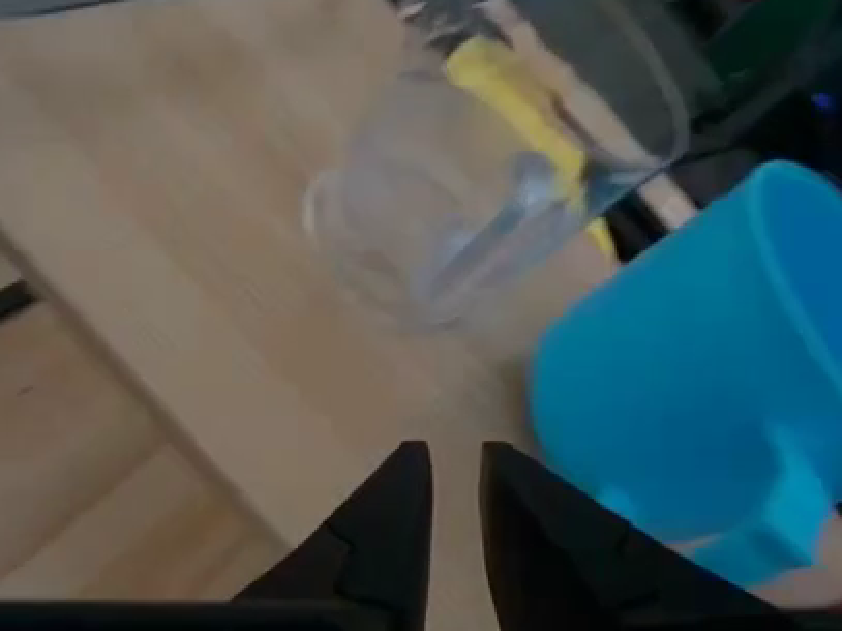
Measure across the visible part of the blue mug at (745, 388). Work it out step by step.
Actual span ≈ 7.8 cm
Endpoints: (643, 252), (833, 505)
Span in pixels = √((833 - 643)² + (505 - 252)²) = 316 px
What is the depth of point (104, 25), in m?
0.198
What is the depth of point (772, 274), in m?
0.144
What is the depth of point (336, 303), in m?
0.198
